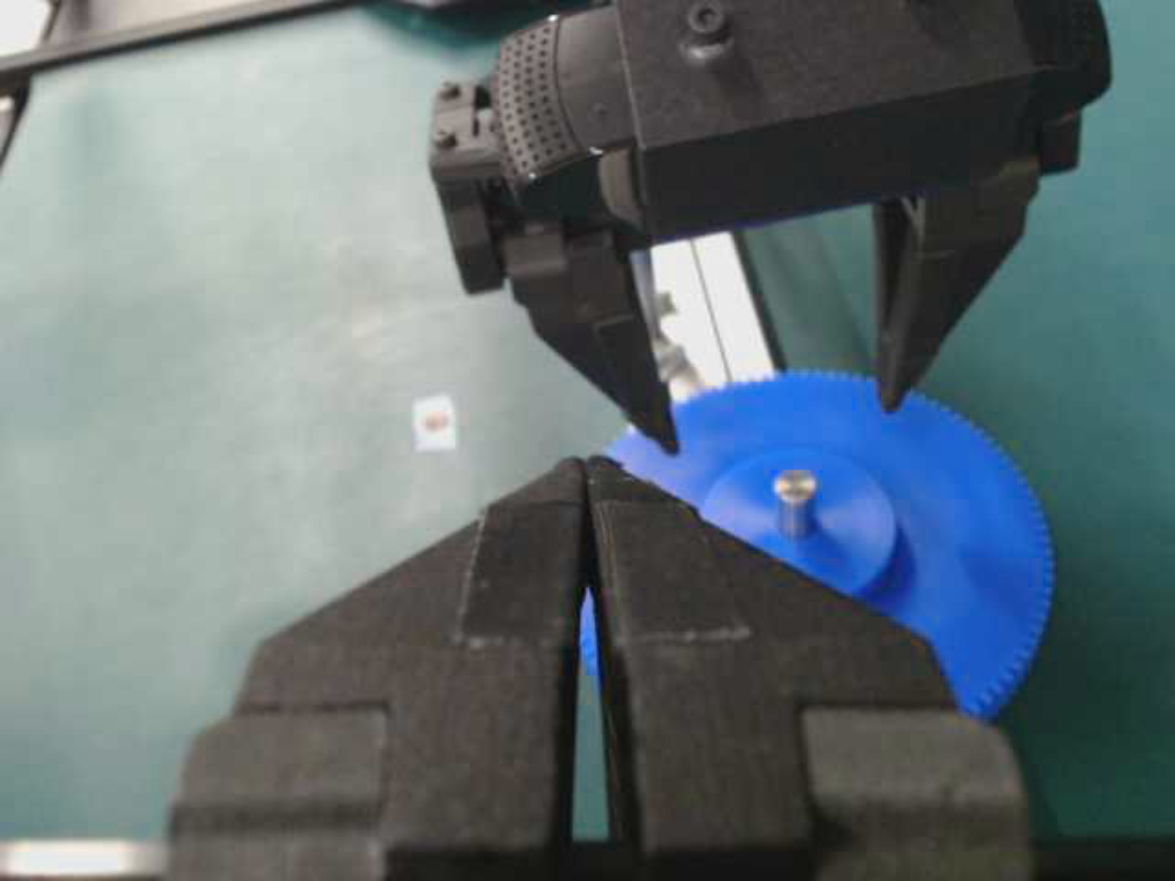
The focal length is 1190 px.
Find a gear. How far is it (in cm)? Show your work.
Position in the image: (918, 553)
Opposite edges: (719, 390), (1045, 622)
Apparent size = sqrt((1045 - 719)^2 + (622 - 390)^2) = 400 px
Real size ≈ 12.1 cm
Distance from the camera = focal length * real size / apparent size = 1190 * 12.1 / 400 = 36.0 cm
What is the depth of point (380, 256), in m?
0.530
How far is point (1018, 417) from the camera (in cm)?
42.0
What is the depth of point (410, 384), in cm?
47.6
